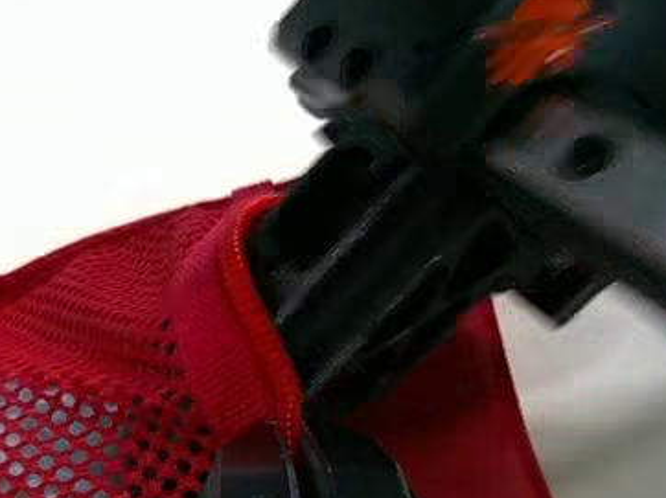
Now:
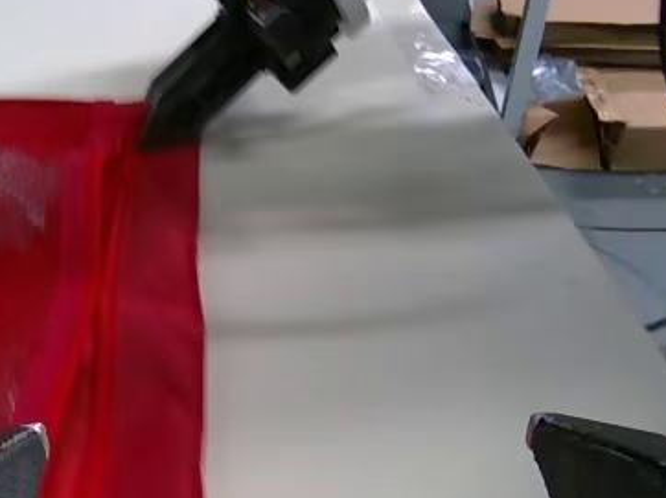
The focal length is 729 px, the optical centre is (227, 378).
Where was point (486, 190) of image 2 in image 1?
out of view
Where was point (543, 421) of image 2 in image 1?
on the gripper
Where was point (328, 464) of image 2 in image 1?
out of view
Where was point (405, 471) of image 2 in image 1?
out of view
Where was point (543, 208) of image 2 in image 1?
out of view
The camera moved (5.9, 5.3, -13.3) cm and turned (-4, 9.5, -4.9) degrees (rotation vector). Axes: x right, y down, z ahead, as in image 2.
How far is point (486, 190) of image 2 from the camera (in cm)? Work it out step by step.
In image 1: out of view, so can't triangulate
Depth by eye: about 30.8 cm
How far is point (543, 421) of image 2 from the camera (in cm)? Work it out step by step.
In image 1: it moves with the camera, so can't triangulate
Depth by eye: about 10.3 cm
